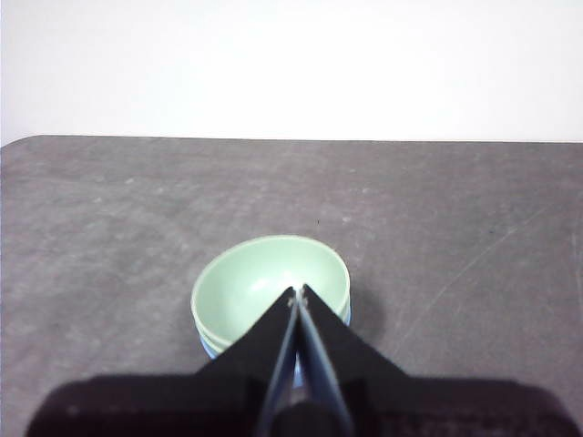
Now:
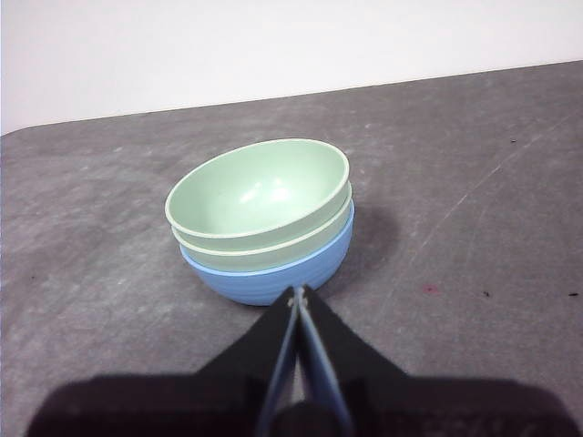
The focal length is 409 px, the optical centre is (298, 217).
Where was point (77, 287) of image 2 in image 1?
[99, 342]
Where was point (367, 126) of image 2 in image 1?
[364, 190]
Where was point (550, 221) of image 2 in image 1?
[512, 328]
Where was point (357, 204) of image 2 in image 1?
[351, 283]
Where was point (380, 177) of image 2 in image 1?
[372, 254]
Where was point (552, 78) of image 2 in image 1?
[534, 161]
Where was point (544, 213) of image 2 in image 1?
[508, 318]
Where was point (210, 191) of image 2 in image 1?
[227, 276]
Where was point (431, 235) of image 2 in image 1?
[412, 328]
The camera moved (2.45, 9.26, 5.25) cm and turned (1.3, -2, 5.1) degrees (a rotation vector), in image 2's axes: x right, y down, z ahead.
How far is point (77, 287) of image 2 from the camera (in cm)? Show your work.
Same point in image 1: (99, 342)
Lens distortion: small
With the camera's turn undone = (99, 342) rotated by (-1.3, 2, -5.1) degrees = (127, 367)
Parallax in y = 367 − 287 = 80 px
Pixels from centre = 367 − 217 = 150 px
Depth = (focal length × move down − pixels from centre × move ahead) / parallax = (409 × 9.26 − 150 × 5.25) / 80 = (3787.34 − 787.5) / 80 = 2999.84 / 80 = 37.5 cm
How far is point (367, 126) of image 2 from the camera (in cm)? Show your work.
Same point in image 1: (364, 190)
Lens distortion: small
With the camera's turn undone = (364, 190) rotated by (-1.3, 2, -5.1) degrees = (376, 193)
Parallax in y = 193 − 126 = 67 px
Pixels from centre = 193 − 217 = -24 px
Depth = (focal length × move down − pixels from centre × move ahead) / parallax = (409 × 9.26 − (-24) × 5.25) / 67 = (3787.34 − (-126)) / 67 = 3913.34 / 67 = 58.4 cm
